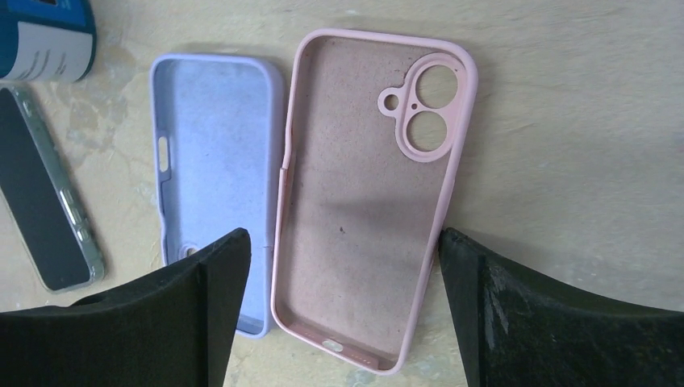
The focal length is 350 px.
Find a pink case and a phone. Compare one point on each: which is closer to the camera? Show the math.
Pink case: at (364, 189), depth ≈ 16.2 cm
Phone: at (41, 195), depth ≈ 24.8 cm
Depths: 16.2 < 24.8
Answer: pink case
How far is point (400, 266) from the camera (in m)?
0.165
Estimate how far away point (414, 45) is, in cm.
13.9
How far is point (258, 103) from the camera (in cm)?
16.8
